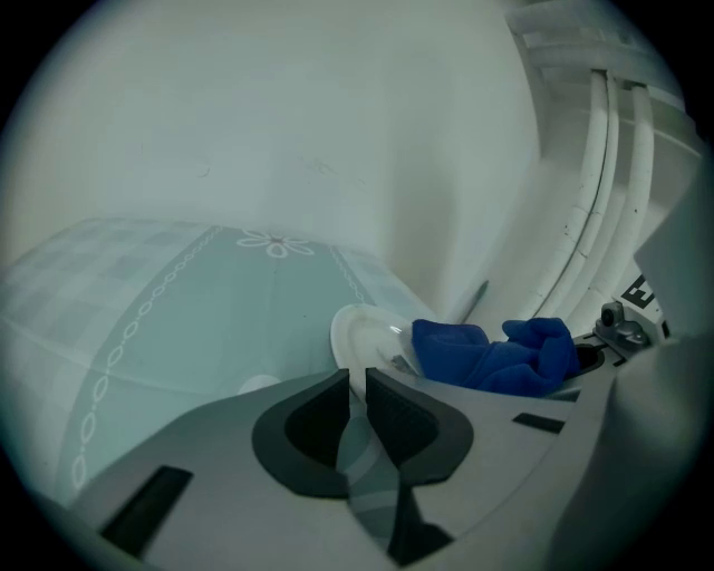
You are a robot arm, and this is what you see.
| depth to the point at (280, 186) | 12 inches |
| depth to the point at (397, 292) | 13 inches |
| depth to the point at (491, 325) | 31 inches |
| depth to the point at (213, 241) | 9 inches |
